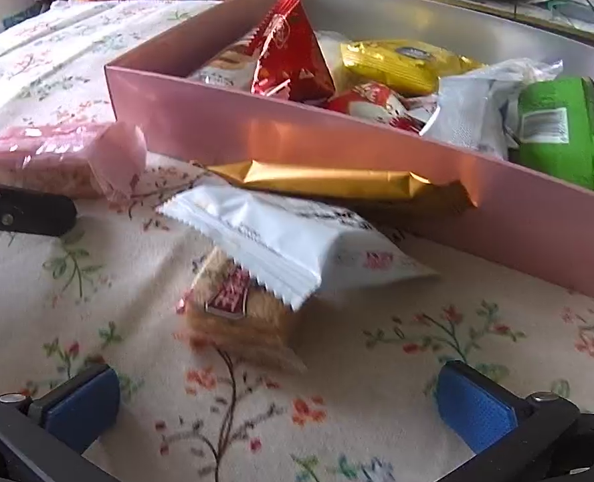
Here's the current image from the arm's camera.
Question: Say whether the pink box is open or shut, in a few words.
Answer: Open at the top

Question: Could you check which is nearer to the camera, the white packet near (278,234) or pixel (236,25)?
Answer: the white packet near (278,234)

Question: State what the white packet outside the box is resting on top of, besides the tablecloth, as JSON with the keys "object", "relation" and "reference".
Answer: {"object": "white packet", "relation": "on top of", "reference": "clear-wrapped tan snack"}

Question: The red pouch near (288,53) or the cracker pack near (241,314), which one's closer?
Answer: the cracker pack

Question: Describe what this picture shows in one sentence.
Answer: Several wrapped snacks lie on a floral tablecloth beside a pink box holding more colorful packets, with parts of a black and blue gripper visible at the edges.

